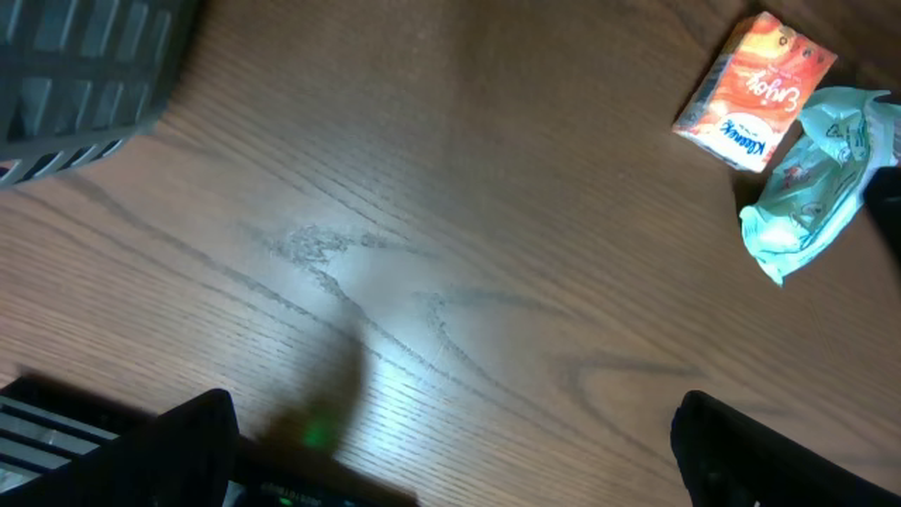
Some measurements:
Input: left or right to line up w/ the orange box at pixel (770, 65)?
Output: Right.
Input: left or right to line up w/ the teal packet?
Output: Right.
Input: Compute the up-down displacement of the orange box from the gripper's pointing axis in the end effector's frame.
Output: Up by 55 mm.
Input: How far ahead of the fingertips, in the direction they point, is the teal packet?
Output: Approximately 187 mm.
